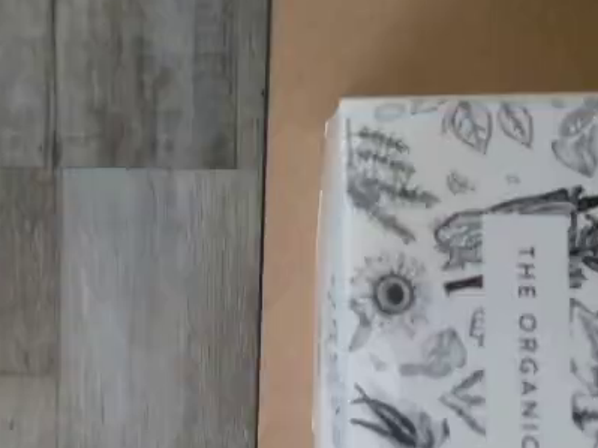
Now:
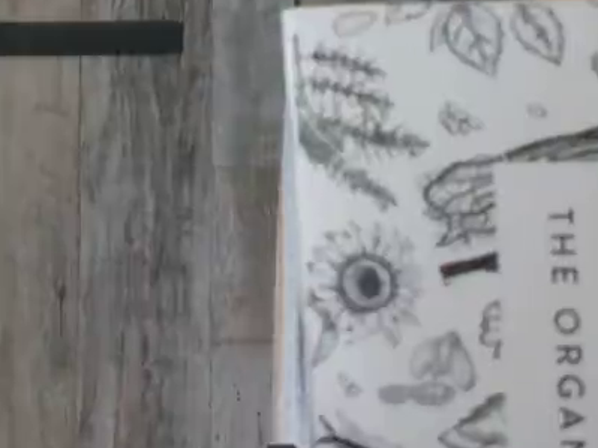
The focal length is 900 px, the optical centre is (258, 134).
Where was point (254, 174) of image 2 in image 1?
out of view
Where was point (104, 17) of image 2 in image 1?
out of view
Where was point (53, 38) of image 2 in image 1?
out of view
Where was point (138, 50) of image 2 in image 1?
out of view
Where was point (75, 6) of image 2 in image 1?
out of view
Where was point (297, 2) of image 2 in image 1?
out of view
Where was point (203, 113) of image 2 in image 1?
out of view
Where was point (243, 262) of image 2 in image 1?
out of view
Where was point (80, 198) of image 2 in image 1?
out of view
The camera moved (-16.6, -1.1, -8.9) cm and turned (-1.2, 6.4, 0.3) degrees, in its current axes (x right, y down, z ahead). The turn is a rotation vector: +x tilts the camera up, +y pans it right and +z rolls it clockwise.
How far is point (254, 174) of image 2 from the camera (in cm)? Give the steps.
Match in image 1: out of view, so can't triangulate
Depth by eye ≈ 49.9 cm
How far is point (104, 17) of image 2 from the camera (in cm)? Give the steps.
Match in image 1: out of view, so can't triangulate
Depth by eye ≈ 49.5 cm
